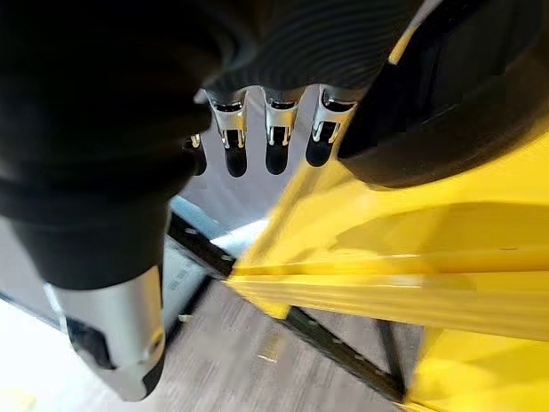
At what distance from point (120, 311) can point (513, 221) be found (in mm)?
176

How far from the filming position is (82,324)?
0.212 feet

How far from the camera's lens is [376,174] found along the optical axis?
0.215 m

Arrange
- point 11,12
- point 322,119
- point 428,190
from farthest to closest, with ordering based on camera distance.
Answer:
point 428,190 > point 322,119 > point 11,12

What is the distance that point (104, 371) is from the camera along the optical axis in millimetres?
71

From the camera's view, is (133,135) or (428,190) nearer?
(133,135)

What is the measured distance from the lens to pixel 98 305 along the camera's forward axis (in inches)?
2.48

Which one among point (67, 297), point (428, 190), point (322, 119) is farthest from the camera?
point (428, 190)

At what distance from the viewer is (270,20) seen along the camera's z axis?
0.067 metres

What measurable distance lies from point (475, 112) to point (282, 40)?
0.438 feet

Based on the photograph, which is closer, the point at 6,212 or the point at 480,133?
the point at 6,212

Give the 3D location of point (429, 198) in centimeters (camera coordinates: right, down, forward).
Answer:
(10.3, -0.5, 19.2)

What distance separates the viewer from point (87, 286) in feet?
0.198

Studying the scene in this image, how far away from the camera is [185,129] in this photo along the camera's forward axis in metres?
0.061

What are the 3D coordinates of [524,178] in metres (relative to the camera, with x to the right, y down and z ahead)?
(0.133, -0.014, 0.155)

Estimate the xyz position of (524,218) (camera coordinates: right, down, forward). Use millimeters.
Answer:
(123, 6, 142)

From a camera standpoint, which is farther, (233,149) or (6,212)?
(233,149)

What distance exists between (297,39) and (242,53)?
0.018 meters

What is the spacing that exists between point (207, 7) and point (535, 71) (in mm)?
178

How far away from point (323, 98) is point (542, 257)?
11.8 cm

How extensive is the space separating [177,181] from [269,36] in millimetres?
44

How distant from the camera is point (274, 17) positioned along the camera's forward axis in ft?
0.221

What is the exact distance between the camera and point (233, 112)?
0.152 m
